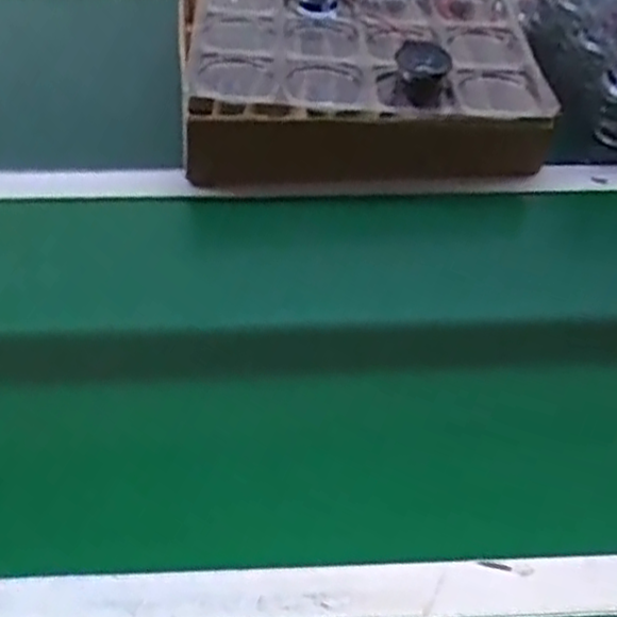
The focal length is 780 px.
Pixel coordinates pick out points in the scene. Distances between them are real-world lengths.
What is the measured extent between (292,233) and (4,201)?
30.4cm

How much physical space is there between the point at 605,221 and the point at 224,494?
1.626ft

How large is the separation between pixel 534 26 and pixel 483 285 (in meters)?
0.312

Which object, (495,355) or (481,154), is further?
(481,154)

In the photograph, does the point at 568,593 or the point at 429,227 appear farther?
the point at 429,227

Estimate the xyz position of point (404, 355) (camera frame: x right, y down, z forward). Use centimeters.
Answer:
(8.6, 4.3, 70.7)

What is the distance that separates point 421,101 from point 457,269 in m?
0.208

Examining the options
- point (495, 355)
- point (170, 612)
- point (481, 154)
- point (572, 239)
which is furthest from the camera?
point (572, 239)

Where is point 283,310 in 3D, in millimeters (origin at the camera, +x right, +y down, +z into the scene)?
(-31, 2, 965)

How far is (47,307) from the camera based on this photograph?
3.166ft

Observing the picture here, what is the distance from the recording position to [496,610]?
530mm

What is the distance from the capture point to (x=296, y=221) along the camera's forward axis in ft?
2.753

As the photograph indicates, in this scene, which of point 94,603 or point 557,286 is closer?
point 94,603

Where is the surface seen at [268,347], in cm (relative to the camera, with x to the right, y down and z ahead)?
(-3.5, 3.4, 68.6)

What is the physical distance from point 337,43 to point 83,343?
426mm

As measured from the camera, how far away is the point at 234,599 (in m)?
0.520

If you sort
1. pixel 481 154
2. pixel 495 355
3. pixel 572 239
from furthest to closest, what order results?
1. pixel 572 239
2. pixel 481 154
3. pixel 495 355

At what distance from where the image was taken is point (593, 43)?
831 millimetres

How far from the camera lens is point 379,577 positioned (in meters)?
0.538

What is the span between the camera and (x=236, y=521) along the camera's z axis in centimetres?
77.1

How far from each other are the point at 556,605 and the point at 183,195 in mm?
506

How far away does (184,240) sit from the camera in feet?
2.826

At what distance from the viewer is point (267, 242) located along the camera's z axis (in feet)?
2.854
